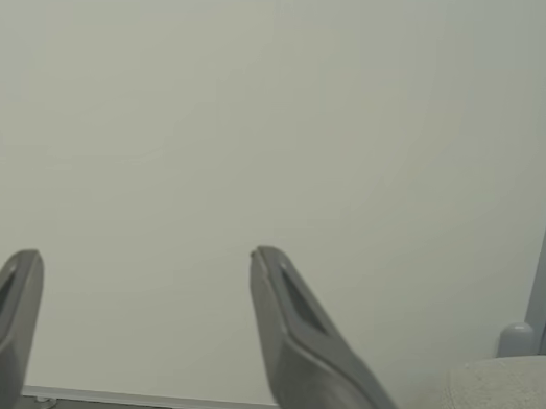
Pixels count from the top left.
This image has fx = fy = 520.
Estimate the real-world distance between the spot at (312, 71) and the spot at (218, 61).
111 millimeters
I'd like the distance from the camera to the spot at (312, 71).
636 millimeters
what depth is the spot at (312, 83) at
642 millimeters
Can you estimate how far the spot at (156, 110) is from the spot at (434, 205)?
367 millimeters
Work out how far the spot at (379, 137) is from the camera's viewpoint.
674 millimeters
